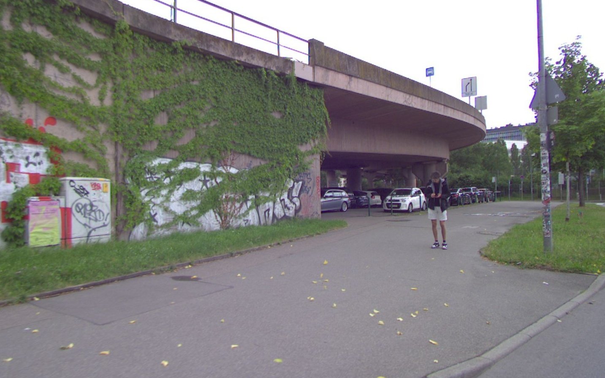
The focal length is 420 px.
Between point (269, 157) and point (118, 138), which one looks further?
point (269, 157)

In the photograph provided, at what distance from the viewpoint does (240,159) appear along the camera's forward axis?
13.7m

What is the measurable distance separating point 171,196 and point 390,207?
654 inches

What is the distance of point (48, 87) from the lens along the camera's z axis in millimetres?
8332

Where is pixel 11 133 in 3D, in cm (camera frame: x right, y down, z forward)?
(-560, -102, 758)

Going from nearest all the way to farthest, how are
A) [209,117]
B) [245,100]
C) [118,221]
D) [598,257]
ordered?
1. [598,257]
2. [118,221]
3. [209,117]
4. [245,100]

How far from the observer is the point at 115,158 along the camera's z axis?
9839 millimetres

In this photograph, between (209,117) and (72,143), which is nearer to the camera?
(72,143)

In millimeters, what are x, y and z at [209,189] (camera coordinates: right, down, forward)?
(-2834, 5, 12539)

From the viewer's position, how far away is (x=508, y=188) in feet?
236

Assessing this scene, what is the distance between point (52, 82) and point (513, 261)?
33.1ft

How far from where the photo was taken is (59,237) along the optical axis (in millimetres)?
8098

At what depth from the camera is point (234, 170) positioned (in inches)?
534

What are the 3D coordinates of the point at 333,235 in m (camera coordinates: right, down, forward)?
(0.90, 1.33, 12.65)

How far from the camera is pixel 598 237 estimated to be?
11922 millimetres

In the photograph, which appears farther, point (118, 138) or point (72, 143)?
point (118, 138)

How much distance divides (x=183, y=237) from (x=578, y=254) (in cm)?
840

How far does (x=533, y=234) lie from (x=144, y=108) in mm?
10950

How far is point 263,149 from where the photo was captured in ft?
47.8

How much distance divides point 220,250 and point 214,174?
4.73 meters

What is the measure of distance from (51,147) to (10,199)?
1.35m

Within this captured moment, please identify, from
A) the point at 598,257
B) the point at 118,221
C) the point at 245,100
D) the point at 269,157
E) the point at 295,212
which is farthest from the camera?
the point at 295,212

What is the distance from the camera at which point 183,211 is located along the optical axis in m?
11.7
